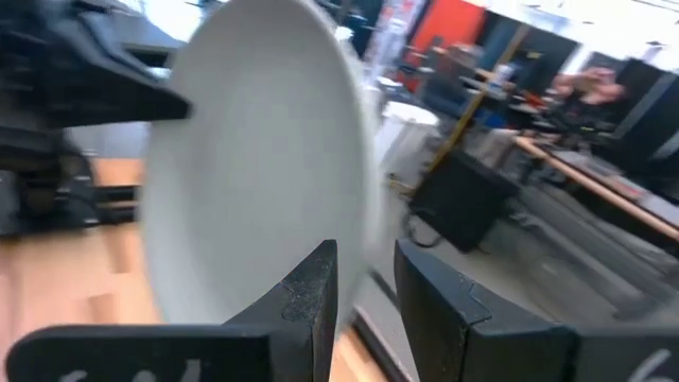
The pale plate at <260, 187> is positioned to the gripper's left.
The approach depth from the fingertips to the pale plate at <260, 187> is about 0.085 metres.
